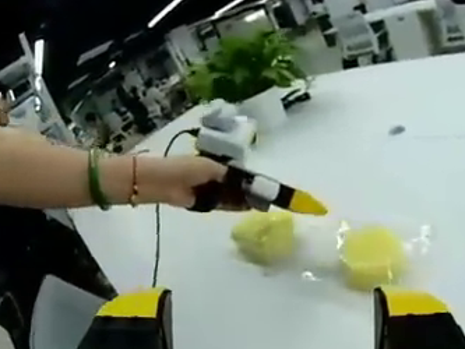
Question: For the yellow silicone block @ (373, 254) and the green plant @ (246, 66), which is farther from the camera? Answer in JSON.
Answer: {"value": "green plant"}

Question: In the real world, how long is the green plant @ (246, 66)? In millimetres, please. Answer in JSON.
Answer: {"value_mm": 368}

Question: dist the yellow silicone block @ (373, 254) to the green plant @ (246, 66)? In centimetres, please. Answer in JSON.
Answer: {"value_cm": 65.8}

